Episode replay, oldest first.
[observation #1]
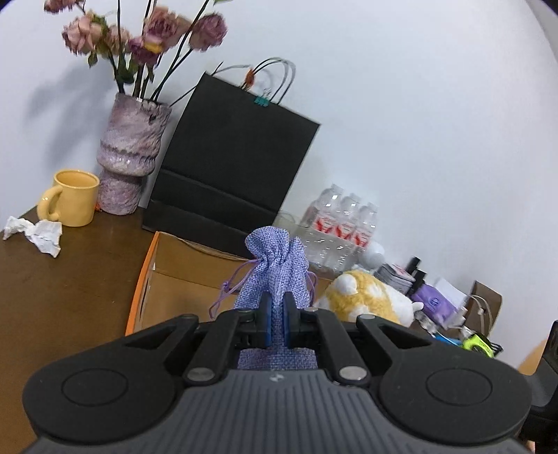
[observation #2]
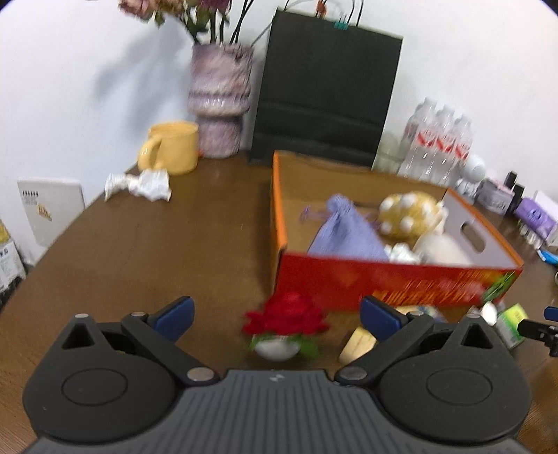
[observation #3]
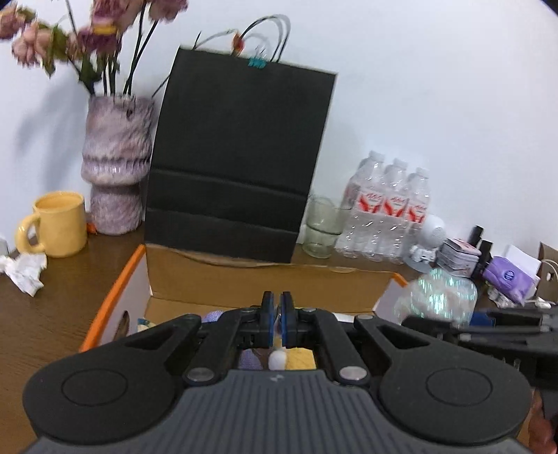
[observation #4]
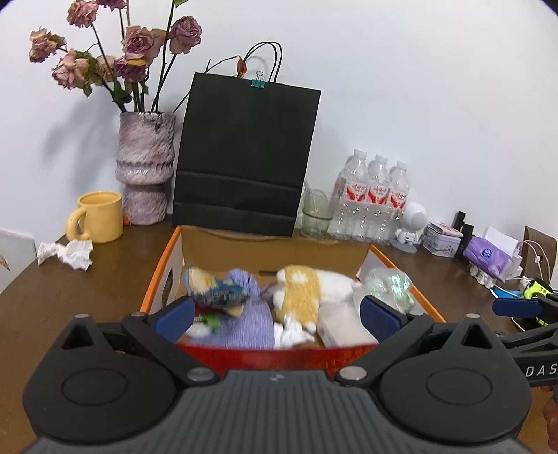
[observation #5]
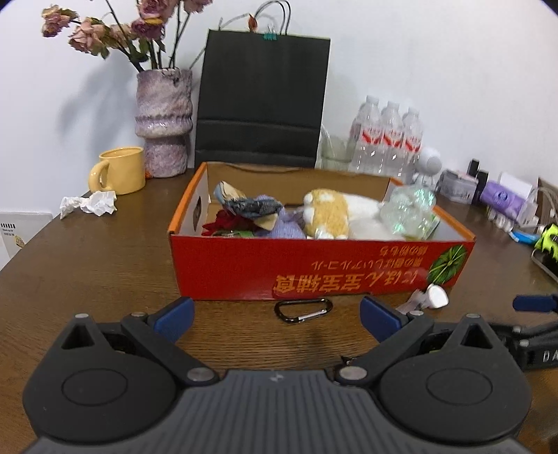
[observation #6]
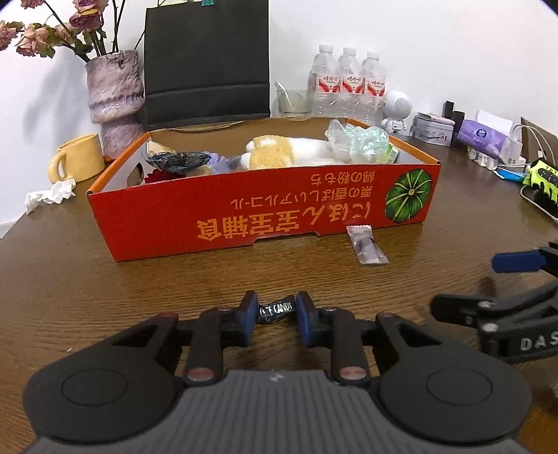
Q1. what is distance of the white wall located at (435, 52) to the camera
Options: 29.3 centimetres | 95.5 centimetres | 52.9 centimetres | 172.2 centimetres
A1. 52.9 centimetres

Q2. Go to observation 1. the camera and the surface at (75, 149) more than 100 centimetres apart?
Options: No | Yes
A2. No

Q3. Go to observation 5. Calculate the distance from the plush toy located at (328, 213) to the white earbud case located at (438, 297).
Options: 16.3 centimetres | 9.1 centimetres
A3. 16.3 centimetres

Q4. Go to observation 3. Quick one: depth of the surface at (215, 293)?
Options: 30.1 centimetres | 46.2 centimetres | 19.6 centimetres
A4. 30.1 centimetres

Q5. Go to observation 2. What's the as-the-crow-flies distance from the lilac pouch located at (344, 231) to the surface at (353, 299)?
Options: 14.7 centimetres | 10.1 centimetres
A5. 10.1 centimetres

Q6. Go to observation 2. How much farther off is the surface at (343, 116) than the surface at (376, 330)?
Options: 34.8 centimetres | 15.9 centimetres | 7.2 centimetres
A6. 34.8 centimetres

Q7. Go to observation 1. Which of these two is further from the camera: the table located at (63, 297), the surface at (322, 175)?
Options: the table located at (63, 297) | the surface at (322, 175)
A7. the surface at (322, 175)

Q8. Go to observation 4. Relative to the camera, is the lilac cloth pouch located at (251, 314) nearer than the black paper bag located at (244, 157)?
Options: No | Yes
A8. Yes

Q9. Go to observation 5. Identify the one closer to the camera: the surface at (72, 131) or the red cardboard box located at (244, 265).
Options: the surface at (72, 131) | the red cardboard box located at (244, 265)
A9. the red cardboard box located at (244, 265)

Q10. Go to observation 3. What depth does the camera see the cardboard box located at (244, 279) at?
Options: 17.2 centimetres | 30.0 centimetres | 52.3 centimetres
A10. 30.0 centimetres

